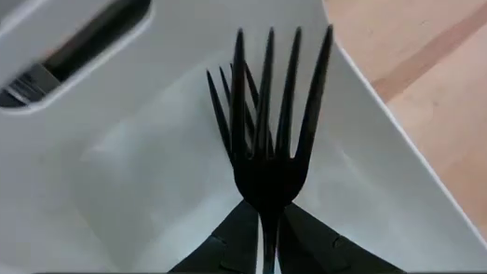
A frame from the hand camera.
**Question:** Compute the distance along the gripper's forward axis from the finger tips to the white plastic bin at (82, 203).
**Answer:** Roughly 3.5 cm.

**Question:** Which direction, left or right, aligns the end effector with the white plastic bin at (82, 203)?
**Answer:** Hmm, left.

